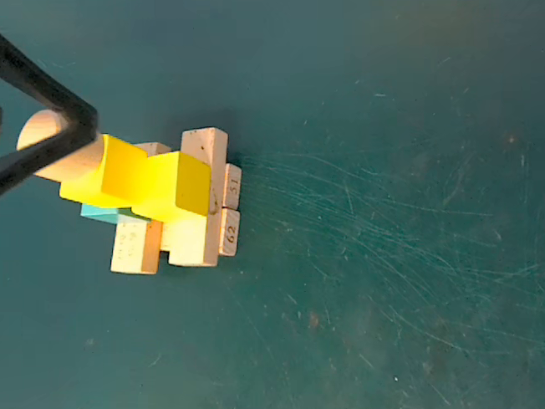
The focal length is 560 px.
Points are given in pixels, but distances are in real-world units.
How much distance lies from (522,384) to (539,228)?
0.065m

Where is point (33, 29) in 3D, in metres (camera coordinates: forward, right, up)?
(0.505, -0.215, 0.150)

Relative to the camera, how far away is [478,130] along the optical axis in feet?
0.935

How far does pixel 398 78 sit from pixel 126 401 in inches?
9.74

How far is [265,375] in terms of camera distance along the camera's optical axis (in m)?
0.324

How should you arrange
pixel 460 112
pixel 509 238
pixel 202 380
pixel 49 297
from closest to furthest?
1. pixel 509 238
2. pixel 460 112
3. pixel 202 380
4. pixel 49 297

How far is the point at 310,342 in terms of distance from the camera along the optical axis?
313 mm

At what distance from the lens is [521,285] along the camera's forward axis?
0.263 metres

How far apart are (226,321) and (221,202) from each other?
0.213 feet

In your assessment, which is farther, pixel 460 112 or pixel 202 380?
pixel 202 380

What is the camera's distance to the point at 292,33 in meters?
0.356

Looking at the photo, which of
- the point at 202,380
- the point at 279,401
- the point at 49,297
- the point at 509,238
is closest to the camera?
the point at 509,238

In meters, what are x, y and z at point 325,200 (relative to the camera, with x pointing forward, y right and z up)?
(0.323, 0.031, 0.004)

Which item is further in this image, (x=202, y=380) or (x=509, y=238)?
(x=202, y=380)

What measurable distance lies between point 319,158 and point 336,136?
0.61 inches

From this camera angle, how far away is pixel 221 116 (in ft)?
1.223

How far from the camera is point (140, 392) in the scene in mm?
365

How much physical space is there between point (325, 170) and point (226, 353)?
114mm

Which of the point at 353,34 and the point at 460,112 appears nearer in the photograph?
the point at 460,112

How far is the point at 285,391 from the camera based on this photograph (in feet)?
1.037

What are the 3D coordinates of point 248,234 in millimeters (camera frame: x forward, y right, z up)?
(346, -13, -15)

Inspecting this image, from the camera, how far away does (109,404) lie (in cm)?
37.7

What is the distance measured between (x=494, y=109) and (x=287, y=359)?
16.5 cm
